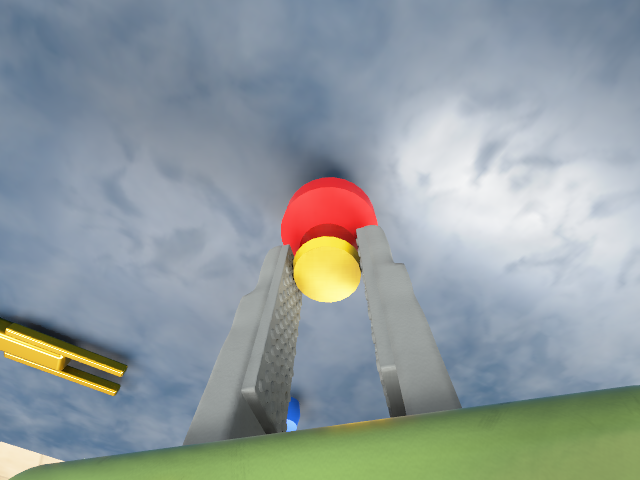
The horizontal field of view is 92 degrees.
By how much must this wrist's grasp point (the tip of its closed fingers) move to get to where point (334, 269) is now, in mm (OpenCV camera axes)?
(1, 10, -29)

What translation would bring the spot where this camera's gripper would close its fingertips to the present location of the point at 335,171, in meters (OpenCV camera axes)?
(0.005, -0.040, 0.029)

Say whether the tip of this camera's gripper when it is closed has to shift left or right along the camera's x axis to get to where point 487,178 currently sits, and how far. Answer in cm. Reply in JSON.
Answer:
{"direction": "right", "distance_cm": 9.0}

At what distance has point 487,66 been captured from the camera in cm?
14.8

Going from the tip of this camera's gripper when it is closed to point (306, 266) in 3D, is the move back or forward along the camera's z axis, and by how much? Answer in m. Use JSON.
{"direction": "back", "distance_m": 0.029}

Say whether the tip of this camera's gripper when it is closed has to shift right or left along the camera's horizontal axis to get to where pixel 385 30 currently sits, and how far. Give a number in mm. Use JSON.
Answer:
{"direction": "right", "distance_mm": 27}

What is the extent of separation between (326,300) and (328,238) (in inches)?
1.03

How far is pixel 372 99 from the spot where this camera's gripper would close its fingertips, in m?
0.08

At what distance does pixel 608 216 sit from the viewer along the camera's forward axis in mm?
179

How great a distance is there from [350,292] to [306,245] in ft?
0.09

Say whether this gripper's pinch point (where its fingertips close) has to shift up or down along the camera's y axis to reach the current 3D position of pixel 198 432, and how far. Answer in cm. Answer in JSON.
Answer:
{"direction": "down", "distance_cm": 3.8}

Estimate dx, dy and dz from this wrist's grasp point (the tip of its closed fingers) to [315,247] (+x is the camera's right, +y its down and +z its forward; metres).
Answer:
(-0.006, 0.002, -0.033)

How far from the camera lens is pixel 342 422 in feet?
0.92

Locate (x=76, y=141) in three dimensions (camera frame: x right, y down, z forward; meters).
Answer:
(-0.139, -0.056, 0.175)

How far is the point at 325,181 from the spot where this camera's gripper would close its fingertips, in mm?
30

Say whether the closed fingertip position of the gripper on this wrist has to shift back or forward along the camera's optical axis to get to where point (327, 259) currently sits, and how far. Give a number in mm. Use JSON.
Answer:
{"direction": "back", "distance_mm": 31}

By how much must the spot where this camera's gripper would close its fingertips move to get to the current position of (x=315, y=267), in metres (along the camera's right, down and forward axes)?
(-0.006, 0.009, -0.029)

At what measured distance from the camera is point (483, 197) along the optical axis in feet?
0.58

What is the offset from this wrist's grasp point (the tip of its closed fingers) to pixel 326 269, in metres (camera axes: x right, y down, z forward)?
(-0.002, 0.010, -0.029)

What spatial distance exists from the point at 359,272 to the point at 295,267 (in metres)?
0.03
